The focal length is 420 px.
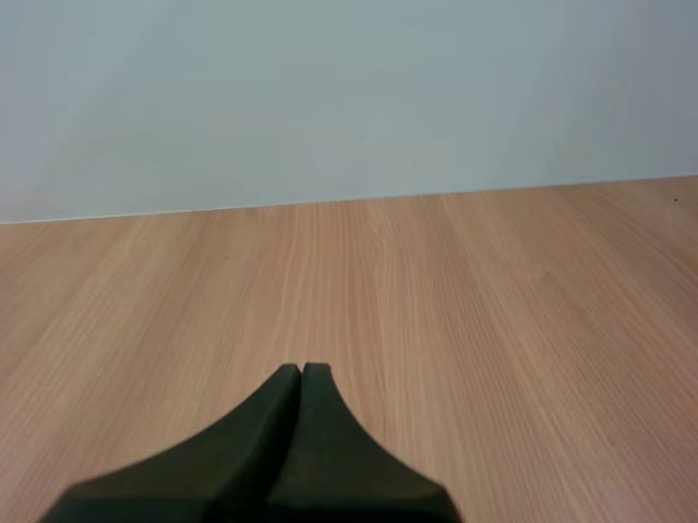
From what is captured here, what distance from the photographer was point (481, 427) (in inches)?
9.34

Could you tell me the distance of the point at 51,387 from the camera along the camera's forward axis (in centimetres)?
28.3

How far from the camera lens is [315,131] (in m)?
0.436

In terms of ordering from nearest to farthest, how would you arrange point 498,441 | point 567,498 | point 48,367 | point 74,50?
point 567,498, point 498,441, point 48,367, point 74,50

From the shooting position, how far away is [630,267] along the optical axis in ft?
1.133

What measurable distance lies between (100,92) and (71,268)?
0.573 feet

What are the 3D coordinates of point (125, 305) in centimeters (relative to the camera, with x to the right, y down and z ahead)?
(-18.8, 3.3, 35.0)

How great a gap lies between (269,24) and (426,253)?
25.1cm

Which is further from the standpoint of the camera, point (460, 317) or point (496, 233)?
point (496, 233)

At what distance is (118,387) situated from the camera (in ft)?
0.916

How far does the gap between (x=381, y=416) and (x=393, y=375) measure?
32mm

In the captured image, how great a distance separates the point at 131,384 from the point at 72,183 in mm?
299

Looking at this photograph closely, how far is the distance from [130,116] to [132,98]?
0.018 metres

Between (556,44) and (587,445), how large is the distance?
14.07 inches

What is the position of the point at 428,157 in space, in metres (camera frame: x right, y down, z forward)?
(0.082, -0.117, 0.455)

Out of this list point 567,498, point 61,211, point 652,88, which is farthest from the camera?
point 61,211

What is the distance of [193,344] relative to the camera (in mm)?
307

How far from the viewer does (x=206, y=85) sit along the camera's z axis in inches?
16.07

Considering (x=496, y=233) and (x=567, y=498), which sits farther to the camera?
(x=496, y=233)

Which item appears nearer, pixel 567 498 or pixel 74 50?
pixel 567 498

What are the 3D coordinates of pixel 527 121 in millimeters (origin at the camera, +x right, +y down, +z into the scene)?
(182, -150, 436)

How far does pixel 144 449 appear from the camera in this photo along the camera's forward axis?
24.0 cm

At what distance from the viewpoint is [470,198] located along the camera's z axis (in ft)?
1.514
